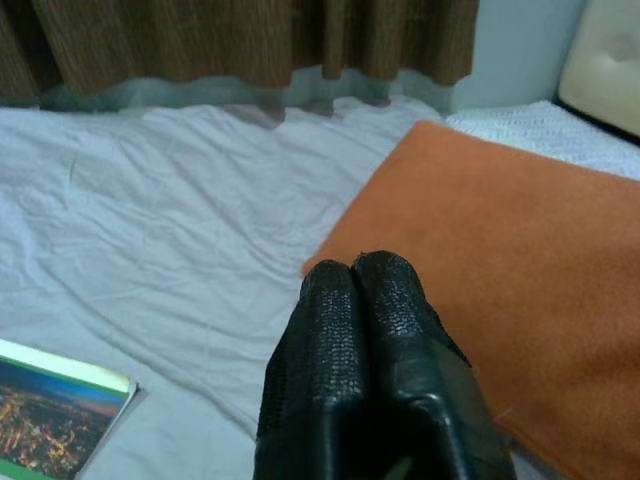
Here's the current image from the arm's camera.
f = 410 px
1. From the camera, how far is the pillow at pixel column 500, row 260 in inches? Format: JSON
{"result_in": 13}
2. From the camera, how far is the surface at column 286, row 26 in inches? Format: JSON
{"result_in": 32}
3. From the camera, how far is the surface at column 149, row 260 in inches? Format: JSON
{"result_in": 22}
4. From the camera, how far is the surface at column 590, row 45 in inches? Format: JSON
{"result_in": 39}
